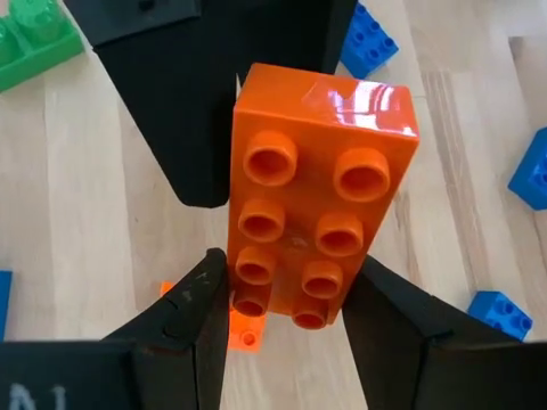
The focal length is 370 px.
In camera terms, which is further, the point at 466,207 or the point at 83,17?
the point at 466,207

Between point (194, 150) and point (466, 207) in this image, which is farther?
point (466, 207)

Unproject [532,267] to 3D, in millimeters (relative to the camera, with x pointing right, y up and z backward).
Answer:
(199, -48, -294)

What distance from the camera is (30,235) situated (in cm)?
21.2

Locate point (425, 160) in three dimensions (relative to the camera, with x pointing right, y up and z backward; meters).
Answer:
(0.116, 0.034, -0.289)

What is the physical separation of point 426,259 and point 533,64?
0.684 ft

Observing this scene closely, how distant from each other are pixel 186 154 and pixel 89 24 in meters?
0.030

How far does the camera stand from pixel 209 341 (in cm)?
7.0

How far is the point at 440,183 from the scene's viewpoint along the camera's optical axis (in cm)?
28.8

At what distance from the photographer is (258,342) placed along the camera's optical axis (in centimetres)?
21.3

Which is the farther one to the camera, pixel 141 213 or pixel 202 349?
pixel 141 213

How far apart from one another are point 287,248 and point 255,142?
0.027 m

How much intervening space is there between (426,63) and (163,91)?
0.295m

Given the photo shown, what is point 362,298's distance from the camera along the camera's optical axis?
0.085 meters

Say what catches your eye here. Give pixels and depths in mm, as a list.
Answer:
- orange eight-stud block [315, 181]: 66 mm

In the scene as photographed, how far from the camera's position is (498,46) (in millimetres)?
330

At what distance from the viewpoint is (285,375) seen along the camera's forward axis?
233 millimetres

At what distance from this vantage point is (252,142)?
61 mm
